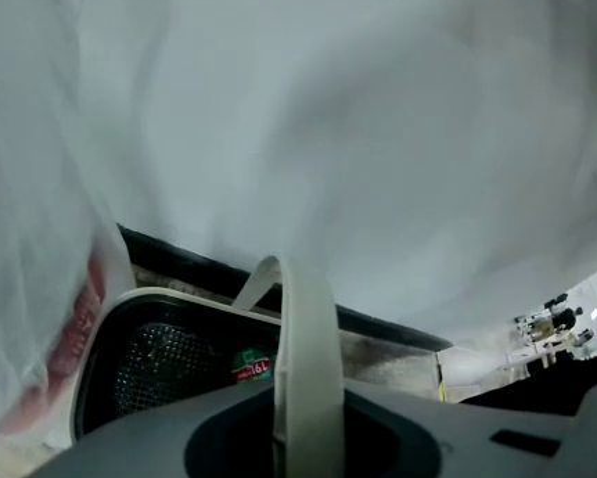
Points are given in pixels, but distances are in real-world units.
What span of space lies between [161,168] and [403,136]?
254 millimetres

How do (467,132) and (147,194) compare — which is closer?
(467,132)

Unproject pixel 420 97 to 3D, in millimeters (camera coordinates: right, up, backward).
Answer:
(104, 127, -155)

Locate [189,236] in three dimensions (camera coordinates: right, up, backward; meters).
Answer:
(-0.158, 0.007, -0.287)

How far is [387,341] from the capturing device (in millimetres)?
530

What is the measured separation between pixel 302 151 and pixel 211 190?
0.112 meters

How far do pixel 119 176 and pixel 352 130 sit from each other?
27.3 cm

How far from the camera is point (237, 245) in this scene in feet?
0.972

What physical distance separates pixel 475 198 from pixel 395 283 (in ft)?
0.626

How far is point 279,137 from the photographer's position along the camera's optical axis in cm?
19.2

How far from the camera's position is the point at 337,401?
0.209 feet

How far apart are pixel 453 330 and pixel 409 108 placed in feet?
1.934

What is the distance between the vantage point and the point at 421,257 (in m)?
0.294

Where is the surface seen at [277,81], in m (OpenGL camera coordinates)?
(-0.017, 0.131, -0.156)

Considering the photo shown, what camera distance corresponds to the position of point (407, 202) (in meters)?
0.233

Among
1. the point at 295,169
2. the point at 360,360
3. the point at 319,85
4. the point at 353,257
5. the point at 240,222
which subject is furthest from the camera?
the point at 360,360

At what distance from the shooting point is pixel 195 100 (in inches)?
6.40

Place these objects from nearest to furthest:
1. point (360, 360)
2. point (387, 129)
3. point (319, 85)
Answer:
point (319, 85) → point (387, 129) → point (360, 360)

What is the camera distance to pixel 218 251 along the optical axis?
1.009ft

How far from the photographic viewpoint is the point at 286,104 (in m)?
0.170

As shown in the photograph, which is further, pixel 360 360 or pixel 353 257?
pixel 360 360

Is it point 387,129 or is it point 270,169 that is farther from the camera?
point 270,169

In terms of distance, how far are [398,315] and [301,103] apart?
0.445 m
